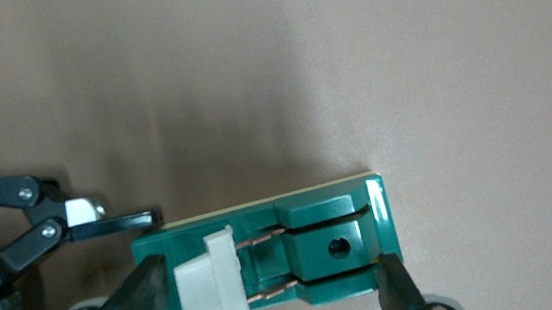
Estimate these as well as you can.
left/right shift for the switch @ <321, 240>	Right: 21 mm.
